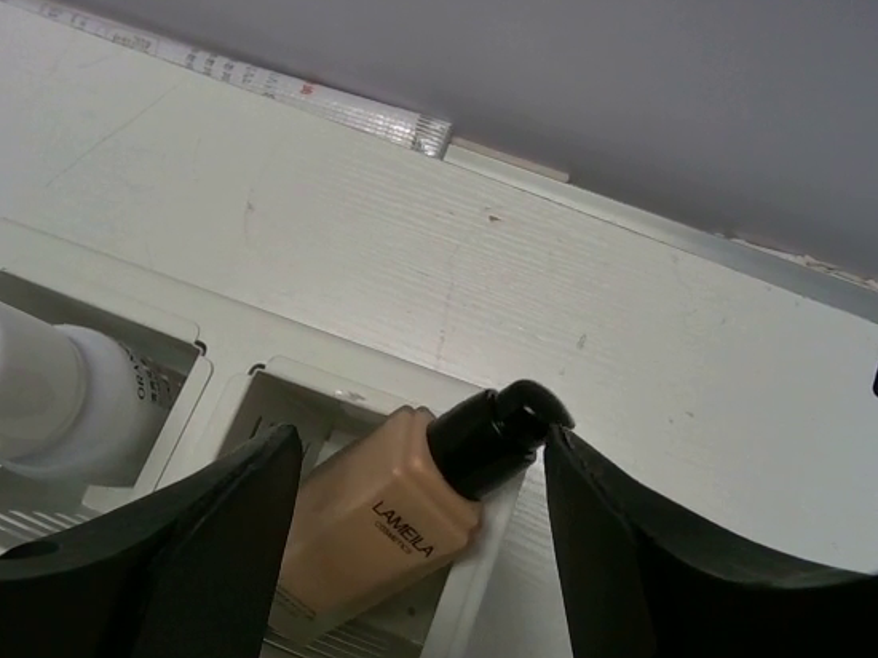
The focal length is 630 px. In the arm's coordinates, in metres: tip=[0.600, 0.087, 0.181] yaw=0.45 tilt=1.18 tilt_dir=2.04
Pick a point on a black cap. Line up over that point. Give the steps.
Black cap: at (487, 438)
Spot straight below the gripper: (424, 449)
Gap right in the image: about 0.016 m
Gap up in the image: about 0.002 m
Image right, in the arm's axes = (cos(yaw), sin(yaw)) = (cos(0.45), sin(0.45)) = (0.900, 0.435)
Image up, in the arm's axes = (-sin(yaw), cos(yaw)) = (-0.435, 0.900)
Move = gap right * image right + gap up * image up = 0.016 * (0.900, 0.435) + 0.002 * (-0.435, 0.900) = (0.014, 0.009) m
Target = tip + move = (0.600, 0.087) + (0.014, 0.009) = (0.614, 0.096) m
Length of the move = sqrt(0.014^2 + 0.009^2) = 0.017 m
Lined up before the move (within 0.02 m)? 0.017 < 0.02, so yes
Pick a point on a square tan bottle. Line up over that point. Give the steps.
Square tan bottle: at (388, 513)
Spot straight below the gripper: (424, 449)
Gap right in the image: about -0.009 m
Gap up in the image: about -0.016 m
Image right, in the arm's axes = (cos(yaw), sin(yaw)) = (cos(0.45), sin(0.45)) = (0.900, 0.435)
Image up, in the arm's axes = (-sin(yaw), cos(yaw)) = (-0.435, 0.900)
Move = gap right * image right + gap up * image up = -0.009 * (0.900, 0.435) + (-0.016) * (-0.435, 0.900) = (-0.001, -0.018) m
Target = tip + move = (0.600, 0.087) + (-0.001, -0.018) = (0.599, 0.069) m
Length of the move = sqrt((-0.001)^2 + (-0.018)^2) = 0.018 m
Lined up before the move (within 0.02 m)? 0.018 < 0.02, so yes
